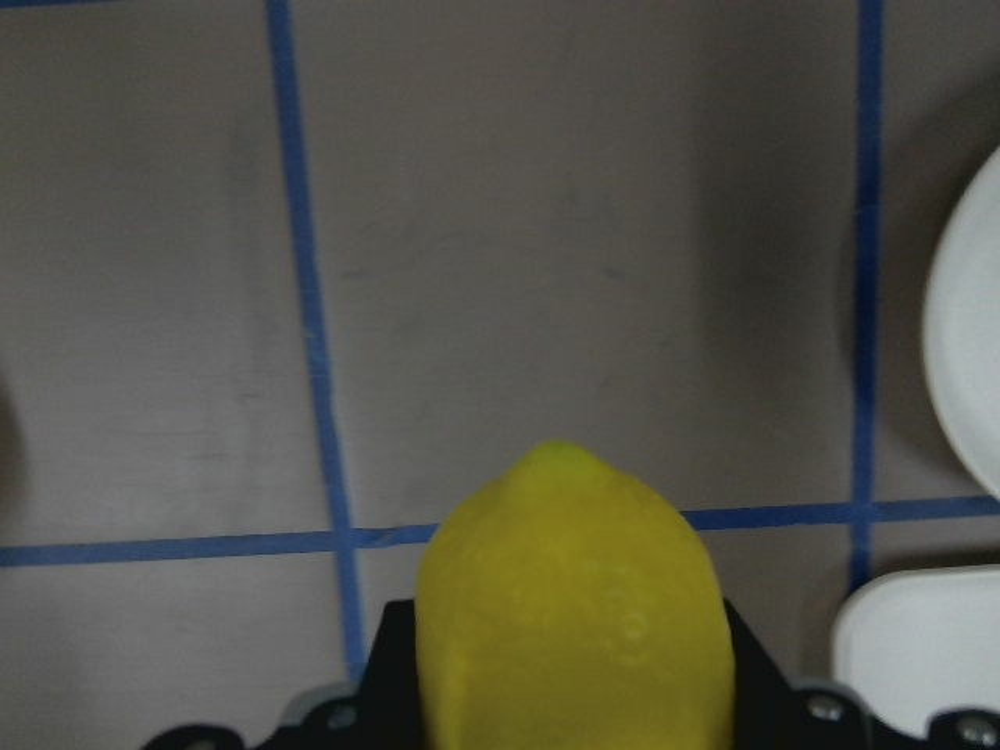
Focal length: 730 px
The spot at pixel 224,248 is 0 cm above the tabletop.
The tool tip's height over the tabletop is 17 cm.
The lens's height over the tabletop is 31 cm.
